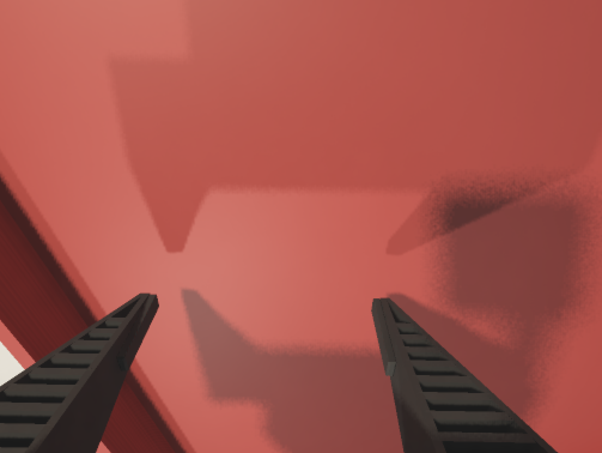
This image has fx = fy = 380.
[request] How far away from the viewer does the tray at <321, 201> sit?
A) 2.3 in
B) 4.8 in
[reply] B
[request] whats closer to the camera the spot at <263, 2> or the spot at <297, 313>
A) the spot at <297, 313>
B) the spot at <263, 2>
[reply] B
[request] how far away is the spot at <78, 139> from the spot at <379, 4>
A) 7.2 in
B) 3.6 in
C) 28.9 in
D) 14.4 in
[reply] B
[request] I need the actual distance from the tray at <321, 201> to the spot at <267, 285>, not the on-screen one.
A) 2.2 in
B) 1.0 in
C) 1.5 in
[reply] C
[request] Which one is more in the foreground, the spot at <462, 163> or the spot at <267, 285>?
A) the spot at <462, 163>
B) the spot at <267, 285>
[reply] A
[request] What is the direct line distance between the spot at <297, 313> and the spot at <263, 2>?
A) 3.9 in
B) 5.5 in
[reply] A
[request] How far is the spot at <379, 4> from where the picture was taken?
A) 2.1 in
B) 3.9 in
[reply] B
